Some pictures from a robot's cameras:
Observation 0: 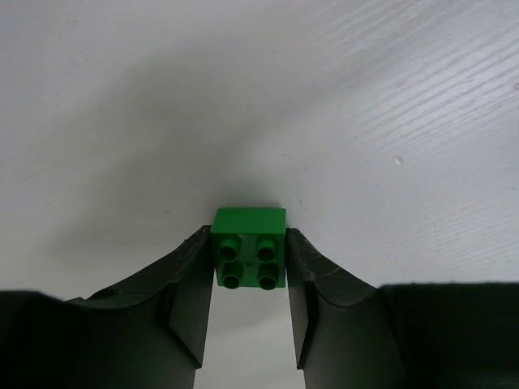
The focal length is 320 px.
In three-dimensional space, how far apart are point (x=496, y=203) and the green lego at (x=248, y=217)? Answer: roughly 116 millimetres
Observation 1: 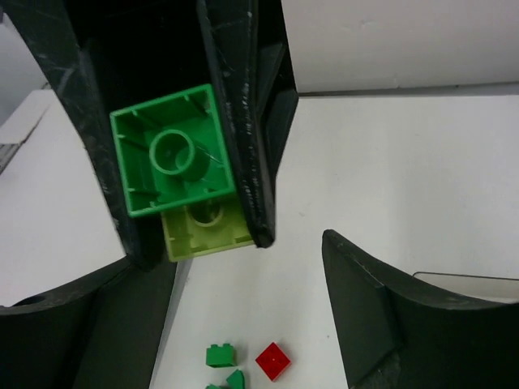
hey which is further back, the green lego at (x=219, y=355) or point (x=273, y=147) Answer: the green lego at (x=219, y=355)
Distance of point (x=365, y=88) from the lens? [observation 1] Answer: roughly 730 millimetres
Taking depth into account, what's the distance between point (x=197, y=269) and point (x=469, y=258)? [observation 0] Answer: roughly 143 millimetres
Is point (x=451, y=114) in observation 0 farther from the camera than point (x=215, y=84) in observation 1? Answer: yes
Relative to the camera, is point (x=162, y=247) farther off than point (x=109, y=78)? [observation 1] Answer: yes
